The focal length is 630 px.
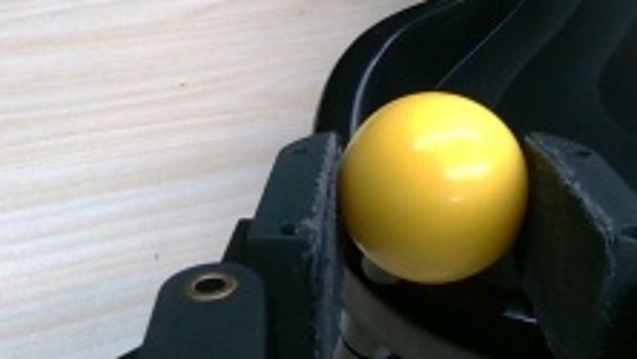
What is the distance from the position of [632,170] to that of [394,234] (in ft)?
0.238

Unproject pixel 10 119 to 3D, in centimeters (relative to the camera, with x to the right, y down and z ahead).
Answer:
(-12.9, -2.6, 27.4)

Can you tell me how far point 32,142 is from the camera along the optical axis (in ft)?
0.880

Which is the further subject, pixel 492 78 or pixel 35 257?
pixel 35 257

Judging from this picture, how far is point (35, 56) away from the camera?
0.980 ft

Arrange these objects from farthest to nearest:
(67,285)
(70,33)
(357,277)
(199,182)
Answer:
1. (70,33)
2. (199,182)
3. (67,285)
4. (357,277)

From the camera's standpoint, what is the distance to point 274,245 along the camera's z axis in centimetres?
7.6

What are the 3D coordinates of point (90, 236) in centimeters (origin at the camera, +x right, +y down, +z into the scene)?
(-8.4, 2.1, 24.2)

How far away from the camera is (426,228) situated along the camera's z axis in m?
0.091

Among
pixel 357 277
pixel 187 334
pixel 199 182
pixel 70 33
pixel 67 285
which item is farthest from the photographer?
pixel 70 33

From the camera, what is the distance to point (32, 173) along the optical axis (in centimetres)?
25.8

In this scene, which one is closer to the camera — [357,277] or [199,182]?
[357,277]

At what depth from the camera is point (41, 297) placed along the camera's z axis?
226 millimetres

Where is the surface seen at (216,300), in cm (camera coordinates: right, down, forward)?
(-1.1, 1.3, 7.0)

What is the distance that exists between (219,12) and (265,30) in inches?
1.06

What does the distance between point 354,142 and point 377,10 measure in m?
0.267

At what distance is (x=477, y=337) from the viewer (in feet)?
0.318

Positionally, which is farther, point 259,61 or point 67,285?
point 259,61

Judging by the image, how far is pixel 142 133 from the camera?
27.7 cm

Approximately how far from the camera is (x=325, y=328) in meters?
0.083

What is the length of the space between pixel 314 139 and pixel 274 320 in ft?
0.127

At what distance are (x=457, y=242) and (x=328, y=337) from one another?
0.077 ft
